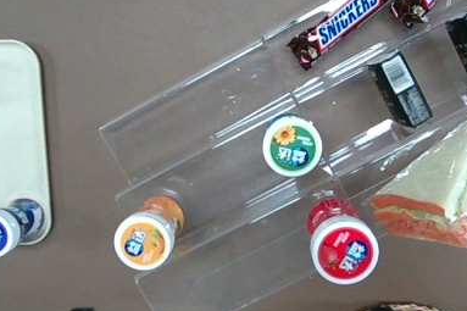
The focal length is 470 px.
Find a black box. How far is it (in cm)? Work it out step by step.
Position in the image: (392, 76)
Endpoints: (384, 59), (417, 124)
Size in pixels = √((417 - 384)² + (124 - 59)²) = 73 px
Actual size ≈ 7.2 cm
Distance = focal length × actual size / size in pixels = 470 × 7.2 / 73 = 46.4 cm
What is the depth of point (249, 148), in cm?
60.8
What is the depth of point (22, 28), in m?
0.592
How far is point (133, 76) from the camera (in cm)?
59.8
